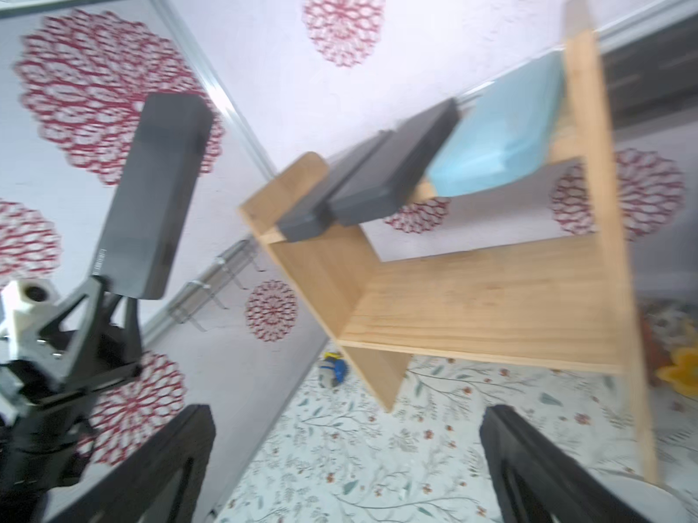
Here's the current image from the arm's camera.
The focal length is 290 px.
In terms of distance from the camera, does the point at column 43, row 160 exceed the point at column 541, row 154?
yes
the point at column 282, row 457 further from lens than the point at column 616, row 300
yes
Would you say the point at column 442, row 50 or the point at column 289, row 493 is farther from the camera?
the point at column 289, row 493
How far is the point at column 212, row 354 from where the picture was taken?
approx. 0.750 metres
Distance, the point at column 616, row 300 to the point at column 212, row 354?
approx. 0.787 metres
